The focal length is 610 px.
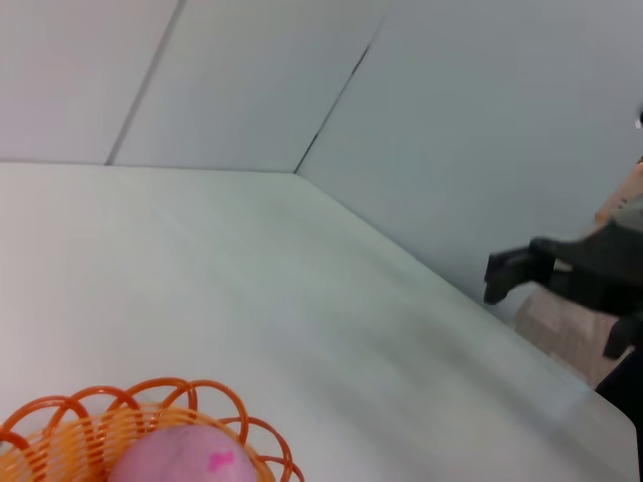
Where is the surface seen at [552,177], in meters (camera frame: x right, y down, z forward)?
(0.297, -0.083, 0.772)

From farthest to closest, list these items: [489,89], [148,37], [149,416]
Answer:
[489,89] > [148,37] > [149,416]

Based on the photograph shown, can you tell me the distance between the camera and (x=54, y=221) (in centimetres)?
44.8

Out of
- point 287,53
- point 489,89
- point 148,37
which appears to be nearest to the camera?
point 148,37

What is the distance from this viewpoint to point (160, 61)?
0.541m

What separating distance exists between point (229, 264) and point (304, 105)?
334mm

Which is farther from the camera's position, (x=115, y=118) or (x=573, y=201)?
(x=573, y=201)

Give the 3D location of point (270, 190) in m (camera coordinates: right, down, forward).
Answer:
(-0.056, -0.068, 0.778)

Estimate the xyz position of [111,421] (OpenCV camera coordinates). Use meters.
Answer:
(-0.092, 0.080, 0.278)

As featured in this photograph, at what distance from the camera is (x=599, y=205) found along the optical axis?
2.502 ft

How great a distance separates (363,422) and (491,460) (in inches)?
4.92

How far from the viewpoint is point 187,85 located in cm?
59.1

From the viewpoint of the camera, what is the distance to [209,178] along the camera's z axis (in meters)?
0.697

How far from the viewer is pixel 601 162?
2.464 feet

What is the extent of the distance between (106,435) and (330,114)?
0.665m

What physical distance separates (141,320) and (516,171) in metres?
0.555

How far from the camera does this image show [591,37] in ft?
2.378

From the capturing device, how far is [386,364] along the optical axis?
0.530m

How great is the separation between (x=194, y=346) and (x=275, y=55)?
38.4cm

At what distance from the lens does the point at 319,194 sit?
88.1 cm

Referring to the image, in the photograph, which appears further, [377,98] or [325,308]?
[377,98]

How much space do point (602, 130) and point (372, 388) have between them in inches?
18.42

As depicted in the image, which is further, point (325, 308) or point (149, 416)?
point (325, 308)
